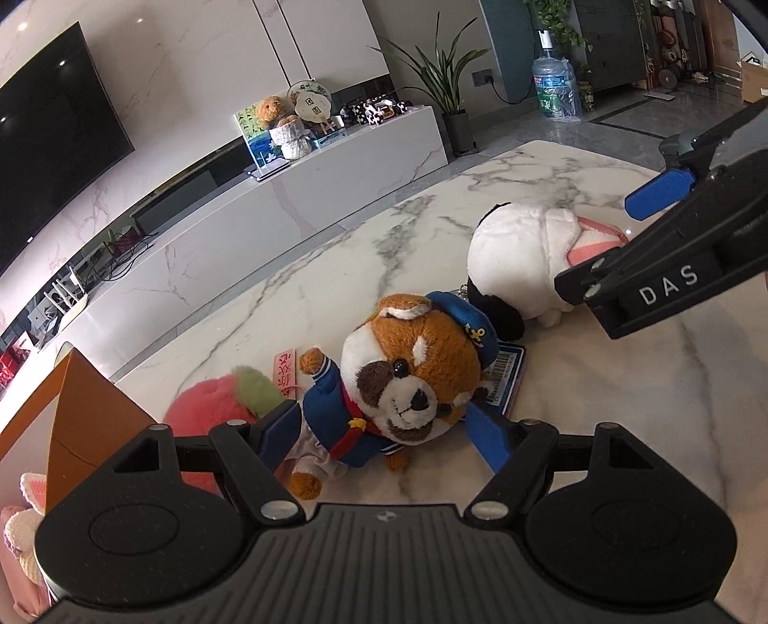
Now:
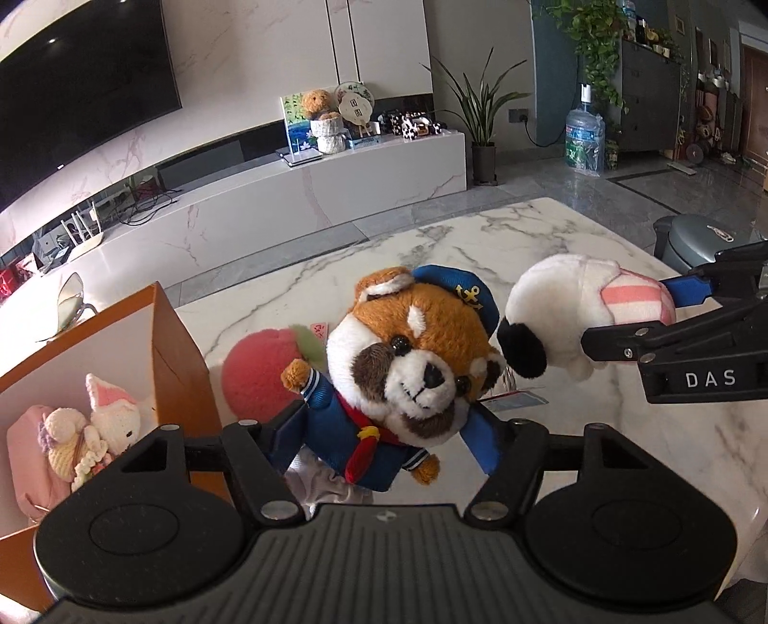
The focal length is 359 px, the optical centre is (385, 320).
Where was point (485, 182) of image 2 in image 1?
[465, 152]
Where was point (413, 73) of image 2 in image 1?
[364, 57]
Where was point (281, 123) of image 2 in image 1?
[241, 140]
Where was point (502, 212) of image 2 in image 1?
[488, 166]
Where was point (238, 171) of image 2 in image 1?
[209, 200]
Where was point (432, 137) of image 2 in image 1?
[399, 117]
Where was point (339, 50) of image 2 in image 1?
[281, 53]
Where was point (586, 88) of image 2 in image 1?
[544, 34]
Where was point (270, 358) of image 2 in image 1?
[204, 418]
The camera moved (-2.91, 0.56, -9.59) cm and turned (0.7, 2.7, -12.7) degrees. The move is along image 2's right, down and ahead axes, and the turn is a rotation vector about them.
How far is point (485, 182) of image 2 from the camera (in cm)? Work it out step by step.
Match in image 1: (465, 152)
Lens distortion: too large to triangulate
Estimated depth ≈ 171.8 cm
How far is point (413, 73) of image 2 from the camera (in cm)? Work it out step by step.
Match in image 1: (364, 57)
Lens distortion: too large to triangulate
Estimated depth ≈ 145.5 cm
